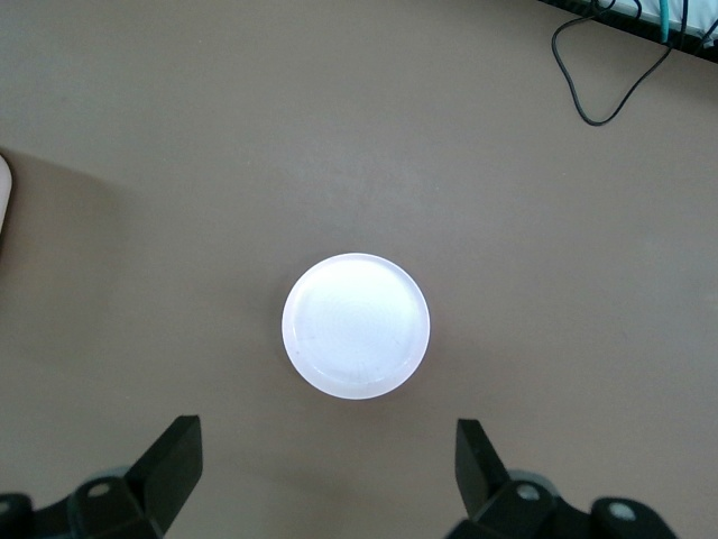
From this photo, how wide is the plate located at (x=355, y=319)?
A. 185 mm
B. 119 mm
A. 185 mm

What's the distance from my viewpoint to the plate located at (x=355, y=319)?
A. 347 mm
B. 558 mm
B. 558 mm

